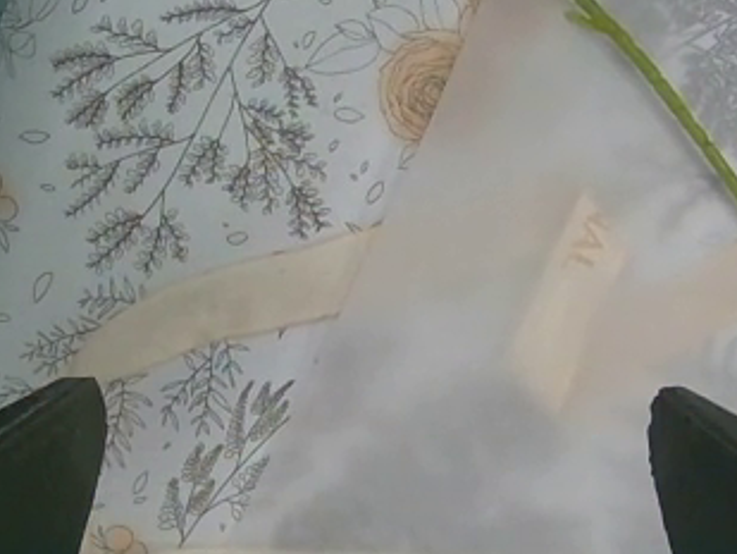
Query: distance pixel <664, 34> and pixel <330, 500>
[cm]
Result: 19.8 centimeters
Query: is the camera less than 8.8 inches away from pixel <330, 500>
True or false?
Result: False
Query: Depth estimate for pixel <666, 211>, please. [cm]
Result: 32.3 centimeters
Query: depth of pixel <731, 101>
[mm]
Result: 322 millimeters
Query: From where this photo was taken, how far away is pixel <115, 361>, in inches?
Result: 12.8 inches
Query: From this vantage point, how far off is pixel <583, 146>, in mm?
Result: 321 millimeters
